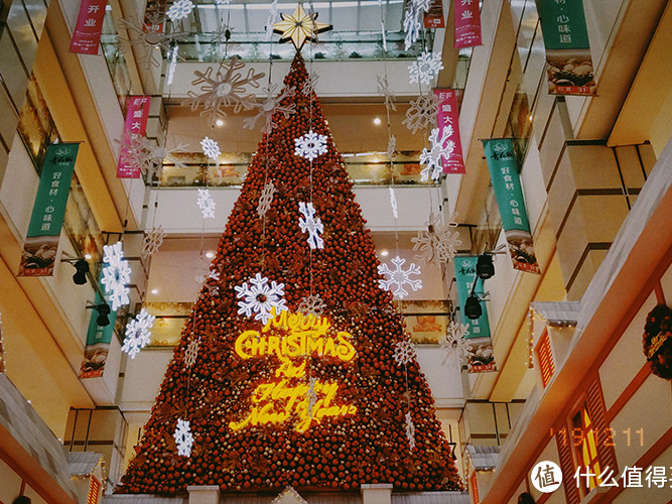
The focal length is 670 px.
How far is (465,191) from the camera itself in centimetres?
1204

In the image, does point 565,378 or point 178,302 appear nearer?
point 565,378

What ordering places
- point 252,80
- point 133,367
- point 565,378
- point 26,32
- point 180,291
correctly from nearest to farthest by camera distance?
point 565,378
point 252,80
point 26,32
point 133,367
point 180,291

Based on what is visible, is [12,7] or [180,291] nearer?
[12,7]

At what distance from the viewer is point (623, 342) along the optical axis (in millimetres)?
4200

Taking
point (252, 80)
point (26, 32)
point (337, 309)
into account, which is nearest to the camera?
point (252, 80)

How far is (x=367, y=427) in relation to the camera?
8.70 metres

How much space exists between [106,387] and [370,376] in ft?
16.5

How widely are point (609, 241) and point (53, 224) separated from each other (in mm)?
6447

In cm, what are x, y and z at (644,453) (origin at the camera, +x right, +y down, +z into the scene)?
(177, 115, 385)

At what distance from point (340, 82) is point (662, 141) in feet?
27.4

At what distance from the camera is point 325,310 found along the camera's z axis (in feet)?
30.8

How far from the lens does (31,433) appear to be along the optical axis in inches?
239

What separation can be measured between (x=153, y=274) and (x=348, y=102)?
222 inches

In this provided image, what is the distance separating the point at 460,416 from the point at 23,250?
7975 millimetres

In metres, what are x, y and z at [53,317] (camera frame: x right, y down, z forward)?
(-4.18, 0.96, 9.80)

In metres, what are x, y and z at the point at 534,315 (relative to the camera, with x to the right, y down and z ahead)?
(1.51, 0.48, 5.11)

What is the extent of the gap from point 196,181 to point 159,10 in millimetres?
6114

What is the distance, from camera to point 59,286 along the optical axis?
9.77 m

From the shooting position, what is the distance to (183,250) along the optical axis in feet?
46.6

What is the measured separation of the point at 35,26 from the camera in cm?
749

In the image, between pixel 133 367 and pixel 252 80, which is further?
pixel 133 367

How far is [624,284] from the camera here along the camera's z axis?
3.92m
